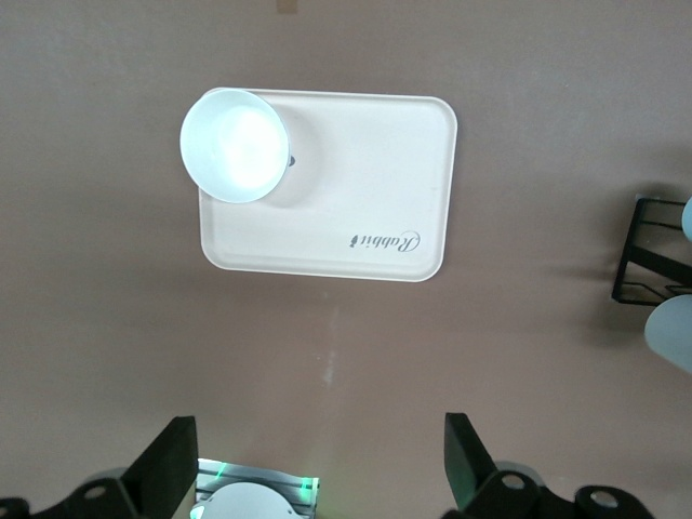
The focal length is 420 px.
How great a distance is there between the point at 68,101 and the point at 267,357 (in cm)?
40.7

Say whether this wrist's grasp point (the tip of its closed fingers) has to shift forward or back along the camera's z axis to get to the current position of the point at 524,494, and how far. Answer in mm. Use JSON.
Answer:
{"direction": "back", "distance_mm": 65}

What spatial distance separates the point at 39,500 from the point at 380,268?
682 mm

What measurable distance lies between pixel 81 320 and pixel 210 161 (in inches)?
12.24

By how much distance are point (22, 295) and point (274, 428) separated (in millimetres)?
402

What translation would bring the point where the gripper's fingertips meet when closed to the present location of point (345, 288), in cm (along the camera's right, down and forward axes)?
(0.5, -3.1, 38.4)

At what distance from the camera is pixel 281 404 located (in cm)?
60.3

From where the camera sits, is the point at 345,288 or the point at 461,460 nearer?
the point at 461,460

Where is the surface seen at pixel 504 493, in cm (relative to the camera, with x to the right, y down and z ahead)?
(3.7, 5.5, 10.0)

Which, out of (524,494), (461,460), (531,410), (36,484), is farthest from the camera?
(36,484)

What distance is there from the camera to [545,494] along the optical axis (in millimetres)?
101

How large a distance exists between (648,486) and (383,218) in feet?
1.789

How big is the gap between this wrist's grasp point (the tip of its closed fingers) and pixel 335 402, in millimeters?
453

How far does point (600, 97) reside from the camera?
1.532 ft

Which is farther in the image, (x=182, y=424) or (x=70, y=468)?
(x=70, y=468)

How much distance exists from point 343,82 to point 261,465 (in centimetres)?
55.3

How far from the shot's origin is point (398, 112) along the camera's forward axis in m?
0.484

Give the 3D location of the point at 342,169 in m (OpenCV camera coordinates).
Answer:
(-0.009, -0.115, 0.506)

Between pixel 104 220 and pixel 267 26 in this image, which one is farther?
pixel 104 220

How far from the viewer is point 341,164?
1.656 feet

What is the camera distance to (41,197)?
0.541 metres

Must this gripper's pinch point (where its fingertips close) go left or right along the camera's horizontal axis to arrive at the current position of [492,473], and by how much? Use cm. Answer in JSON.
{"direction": "right", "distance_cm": 4.9}

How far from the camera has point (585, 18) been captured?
446 mm

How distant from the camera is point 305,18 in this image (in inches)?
18.28

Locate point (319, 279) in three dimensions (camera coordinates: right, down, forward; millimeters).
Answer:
(-39, 20, 547)

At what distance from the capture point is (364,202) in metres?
0.515

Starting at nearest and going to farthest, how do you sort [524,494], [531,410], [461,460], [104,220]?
[524,494]
[461,460]
[104,220]
[531,410]
